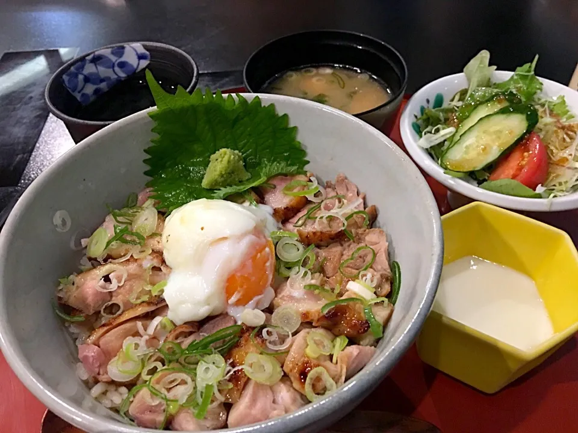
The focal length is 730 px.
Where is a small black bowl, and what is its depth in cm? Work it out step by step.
Position in the image: (332, 55)
Edge pixels: (253, 53), (407, 74)
Size in pixels = sqrt((407 - 253)**2 + (74 - 53)**2) = 155 px
True size ~ 9.9 cm
Distance = focal length * true size / size in pixels = 730 * 9.9 / 155 = 46.6 cm
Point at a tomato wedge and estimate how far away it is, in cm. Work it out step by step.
Position in the image: (524, 163)
Edge pixels: (490, 180), (545, 148)
Size in pixels = sqrt((545 - 490)**2 + (180 - 148)**2) = 64 px
True size ~ 3.5 cm
Distance = focal length * true size / size in pixels = 730 * 3.5 / 64 = 39.9 cm
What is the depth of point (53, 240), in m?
0.32
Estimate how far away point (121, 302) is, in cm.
31.0
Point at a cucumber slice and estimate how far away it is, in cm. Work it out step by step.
Position in the image: (490, 139)
Edge pixels: (444, 168), (534, 109)
Size in pixels = sqrt((534 - 444)**2 + (168 - 109)**2) = 108 px
True size ~ 6.1 cm
Distance = focal length * true size / size in pixels = 730 * 6.1 / 108 = 41.2 cm
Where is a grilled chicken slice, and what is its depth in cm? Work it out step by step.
Position in the image: (121, 275)
Edge pixels: (60, 302), (167, 267)
Size in pixels = sqrt((167 - 60)**2 + (302 - 267)**2) = 113 px
True size ~ 4.8 cm
Distance = focal length * true size / size in pixels = 730 * 4.8 / 113 = 31.0 cm
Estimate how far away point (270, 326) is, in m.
0.30
